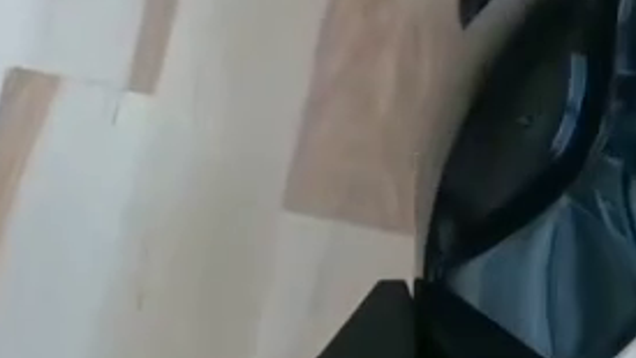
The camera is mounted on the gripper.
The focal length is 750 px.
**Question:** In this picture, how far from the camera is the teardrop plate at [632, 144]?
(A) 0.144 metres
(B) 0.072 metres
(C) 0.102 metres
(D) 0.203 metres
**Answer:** C

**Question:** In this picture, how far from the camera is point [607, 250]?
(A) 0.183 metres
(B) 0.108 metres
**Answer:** B

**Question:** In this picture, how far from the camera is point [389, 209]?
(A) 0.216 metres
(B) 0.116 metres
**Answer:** A

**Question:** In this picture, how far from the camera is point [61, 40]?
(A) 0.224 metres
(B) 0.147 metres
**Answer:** A

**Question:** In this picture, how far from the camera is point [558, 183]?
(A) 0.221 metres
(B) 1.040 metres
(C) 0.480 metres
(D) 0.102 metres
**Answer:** D

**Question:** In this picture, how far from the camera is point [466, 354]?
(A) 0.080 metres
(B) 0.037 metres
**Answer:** A

